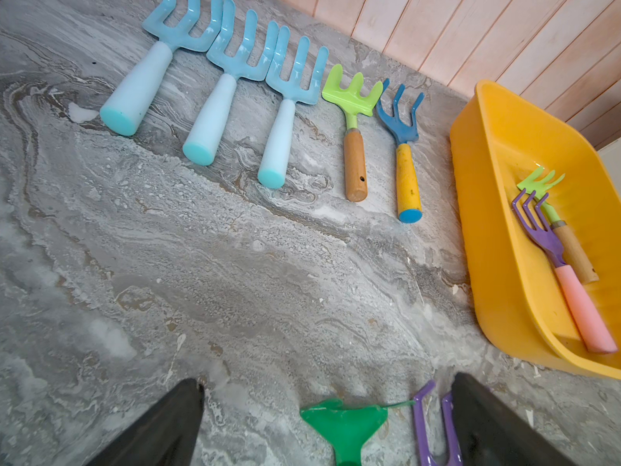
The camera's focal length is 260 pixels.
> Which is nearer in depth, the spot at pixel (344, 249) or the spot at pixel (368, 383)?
the spot at pixel (368, 383)
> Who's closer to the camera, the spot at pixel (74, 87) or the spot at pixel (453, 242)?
the spot at pixel (74, 87)
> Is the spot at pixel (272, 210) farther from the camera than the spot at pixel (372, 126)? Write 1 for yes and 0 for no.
0
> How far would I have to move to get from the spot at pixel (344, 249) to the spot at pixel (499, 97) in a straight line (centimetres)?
31.7cm
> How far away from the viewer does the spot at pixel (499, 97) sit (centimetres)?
35.2cm
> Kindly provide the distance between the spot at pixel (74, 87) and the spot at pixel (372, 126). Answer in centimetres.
30.5cm
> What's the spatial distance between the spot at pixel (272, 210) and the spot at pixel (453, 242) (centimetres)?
21.5cm
